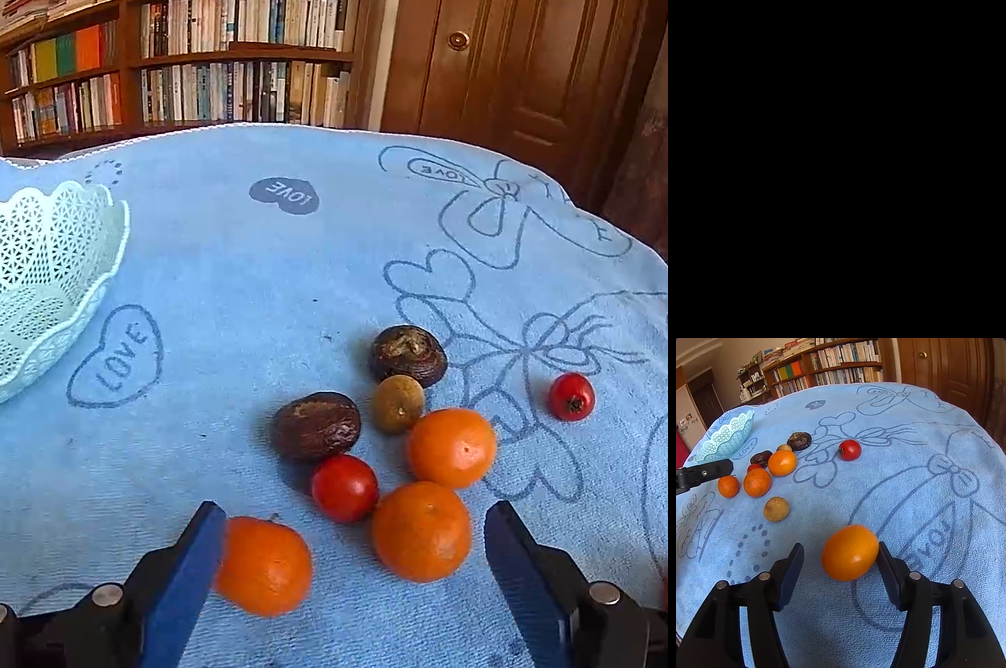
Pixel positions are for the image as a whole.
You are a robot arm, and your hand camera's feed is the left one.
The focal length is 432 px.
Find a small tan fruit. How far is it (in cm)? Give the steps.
Pixel: (396, 403)
Endpoints: (397, 375), (397, 435)
Apparent span = 435 - 375 = 60 px
True span ~ 2.9 cm
Depth = focal length * true span / apparent span = 432 * 2.9 / 60 = 20.9 cm
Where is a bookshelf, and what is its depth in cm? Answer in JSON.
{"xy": [189, 59], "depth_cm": 98.1}
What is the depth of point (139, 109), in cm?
114.3
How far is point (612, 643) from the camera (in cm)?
5.5
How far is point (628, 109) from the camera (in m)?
0.931
